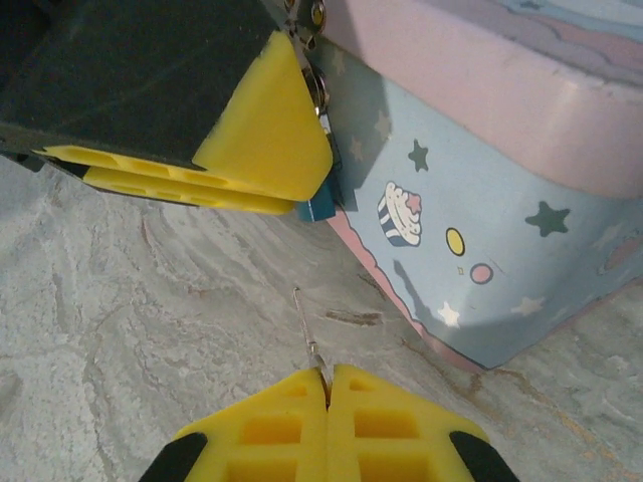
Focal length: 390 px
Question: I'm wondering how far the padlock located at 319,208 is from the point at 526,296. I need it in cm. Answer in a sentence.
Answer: The vector from the point at 526,296 to the padlock located at 319,208 has a length of 6 centimeters.

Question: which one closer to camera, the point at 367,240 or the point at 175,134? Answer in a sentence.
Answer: Measured from the camera, the closer of the point at 367,240 and the point at 175,134 is the point at 175,134.

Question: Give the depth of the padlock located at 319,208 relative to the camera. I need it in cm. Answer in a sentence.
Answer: From the viewpoint of this photo, the padlock located at 319,208 is 11 centimeters away.

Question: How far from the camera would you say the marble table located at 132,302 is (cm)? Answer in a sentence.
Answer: The camera is separated from the marble table located at 132,302 by 20 centimeters.

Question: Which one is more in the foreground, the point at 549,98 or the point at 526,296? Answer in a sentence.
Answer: Looking at the point at 549,98 and the point at 526,296, the camera sits closer to the point at 549,98.

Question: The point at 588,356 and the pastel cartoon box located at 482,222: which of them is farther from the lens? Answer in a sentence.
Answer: Of the point at 588,356 and the pastel cartoon box located at 482,222, the one sitting further away is the point at 588,356.

